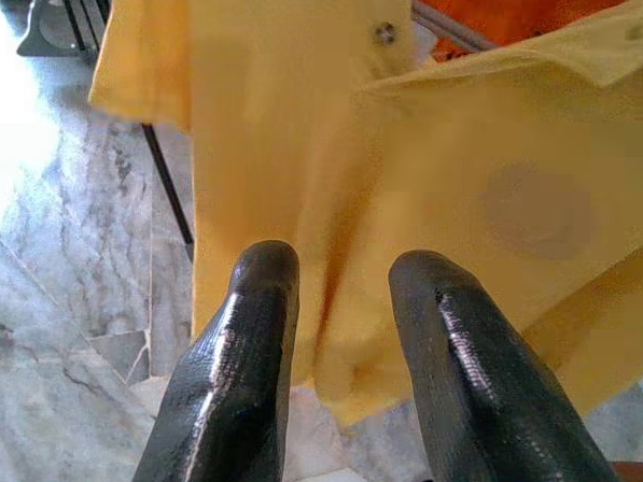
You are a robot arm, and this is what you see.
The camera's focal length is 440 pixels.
the point at (27, 83) z distance from camera	121 cm.
the point at (9, 169) camera distance	102 cm.
sensor-to-point at (449, 303) distance	7 cm.
farthest of the point at (100, 386) and the point at (63, 151)	The point at (63, 151).
the point at (14, 250) depth value	90 cm.
the point at (142, 368) distance to camera	79 cm.
